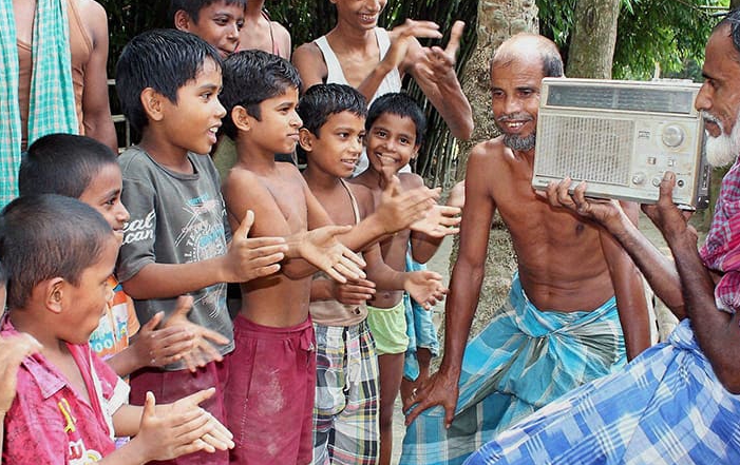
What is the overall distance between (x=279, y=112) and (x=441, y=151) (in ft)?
21.3

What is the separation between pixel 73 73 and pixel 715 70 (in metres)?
1.85

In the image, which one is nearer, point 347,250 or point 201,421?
point 201,421

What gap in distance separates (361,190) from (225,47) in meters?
0.66

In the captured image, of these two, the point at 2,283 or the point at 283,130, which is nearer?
the point at 2,283

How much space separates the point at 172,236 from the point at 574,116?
1.09 m

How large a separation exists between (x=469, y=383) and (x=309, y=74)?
1268mm

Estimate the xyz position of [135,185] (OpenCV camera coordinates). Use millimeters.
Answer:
(-585, -119, 2209)

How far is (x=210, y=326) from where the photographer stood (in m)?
2.35

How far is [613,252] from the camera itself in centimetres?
255

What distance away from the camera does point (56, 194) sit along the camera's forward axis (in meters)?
1.90

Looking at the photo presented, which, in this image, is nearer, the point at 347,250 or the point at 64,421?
the point at 64,421

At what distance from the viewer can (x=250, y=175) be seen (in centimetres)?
246

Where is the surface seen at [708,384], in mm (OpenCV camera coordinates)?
(765, 343, 1995)

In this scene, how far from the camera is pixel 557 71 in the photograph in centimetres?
265

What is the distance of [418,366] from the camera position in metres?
3.36

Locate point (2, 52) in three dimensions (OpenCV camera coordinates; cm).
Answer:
(-103, -51, 248)

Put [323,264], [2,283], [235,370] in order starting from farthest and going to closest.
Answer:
1. [235,370]
2. [323,264]
3. [2,283]

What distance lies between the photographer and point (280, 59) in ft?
8.46

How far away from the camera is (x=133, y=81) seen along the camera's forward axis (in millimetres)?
2356

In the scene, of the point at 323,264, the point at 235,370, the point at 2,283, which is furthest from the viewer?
the point at 235,370

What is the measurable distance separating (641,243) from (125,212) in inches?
49.6

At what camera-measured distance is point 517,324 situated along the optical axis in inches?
108
